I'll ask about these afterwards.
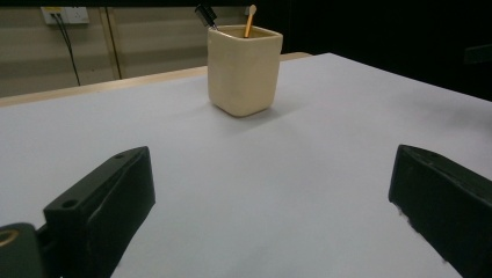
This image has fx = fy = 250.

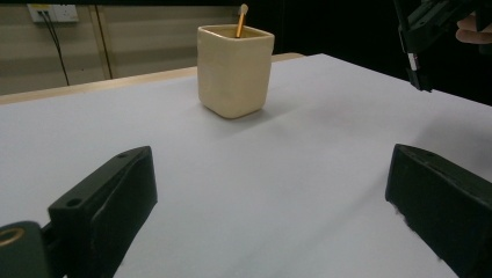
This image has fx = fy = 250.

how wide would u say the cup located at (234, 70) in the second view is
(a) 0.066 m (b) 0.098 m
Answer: (b) 0.098 m
